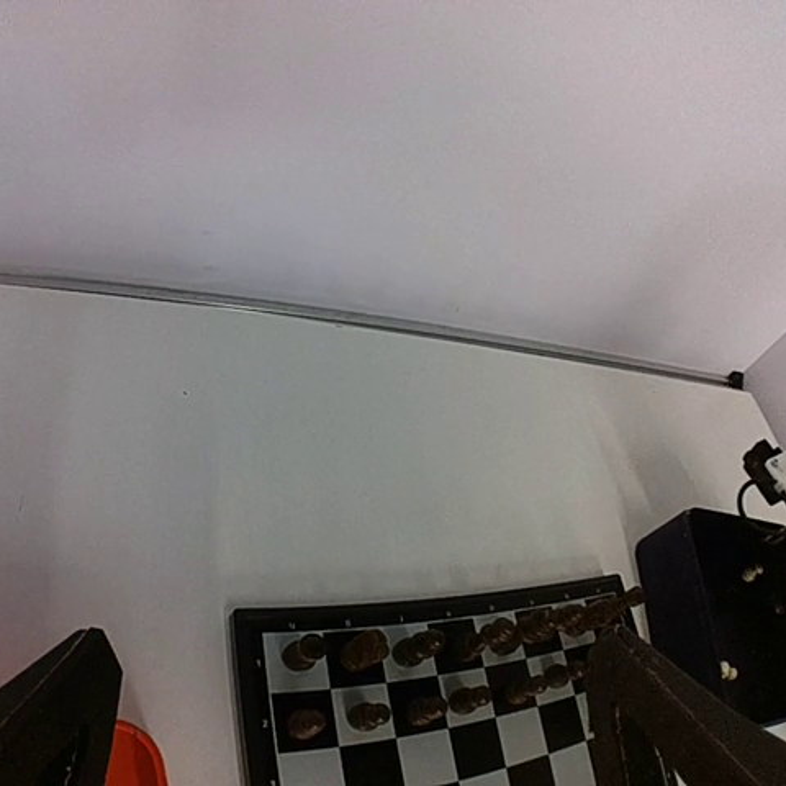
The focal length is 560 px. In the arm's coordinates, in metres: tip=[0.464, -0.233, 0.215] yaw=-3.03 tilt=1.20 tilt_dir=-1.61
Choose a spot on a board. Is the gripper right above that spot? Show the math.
Board: at (536, 744)
Going straight down, the gripper lands at: (203, 742)
Error right in the image ≈ 0.187 m
Error up in the image ≈ 0.001 m
Image right, in the arm's axes = (cos(yaw), sin(yaw)) = (cos(-3.03), sin(-3.03)) = (-0.994, -0.111)
Image up, in the arm's axes = (-sin(yaw), cos(yaw)) = (0.111, -0.994)
Move = error right × image right + error up × image up = 0.187 × (-0.994, -0.111) + 0.001 × (0.111, -0.994) = (-0.186, -0.022) m
New position = tip + move = (0.464, -0.233) + (-0.186, -0.022) = (0.278, -0.255) m
Distance to move = √((-0.186)² + (-0.022)²) = 0.187 m
Lined up (within 0.02 m)? 0.187 ≥ 0.02, so no
